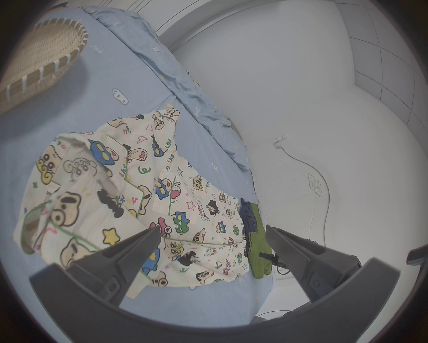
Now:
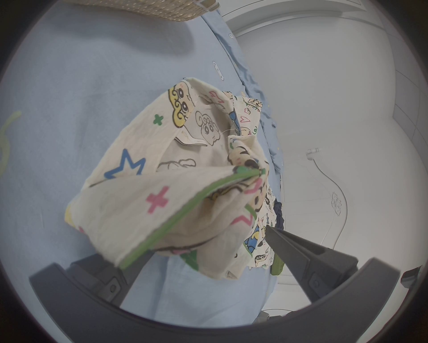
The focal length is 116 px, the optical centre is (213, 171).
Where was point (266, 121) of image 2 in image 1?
[212, 124]
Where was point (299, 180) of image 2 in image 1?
[271, 171]
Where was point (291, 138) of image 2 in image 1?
[256, 132]
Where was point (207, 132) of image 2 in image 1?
[79, 174]
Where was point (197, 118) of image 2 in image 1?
[66, 167]
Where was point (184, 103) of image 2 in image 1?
[50, 163]
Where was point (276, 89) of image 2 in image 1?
[229, 89]
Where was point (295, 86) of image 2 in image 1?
[248, 80]
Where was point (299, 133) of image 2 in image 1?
[263, 125]
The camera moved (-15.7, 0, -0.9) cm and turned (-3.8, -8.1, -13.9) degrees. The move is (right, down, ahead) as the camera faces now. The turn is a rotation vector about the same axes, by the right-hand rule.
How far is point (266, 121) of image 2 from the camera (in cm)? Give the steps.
Match in image 1: (212, 124)
Lens distortion: too large to triangulate
Estimated depth ~ 59.4 cm
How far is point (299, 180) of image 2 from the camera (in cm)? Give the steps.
Match in image 1: (271, 171)
Lens distortion: too large to triangulate
Estimated depth ~ 105.3 cm
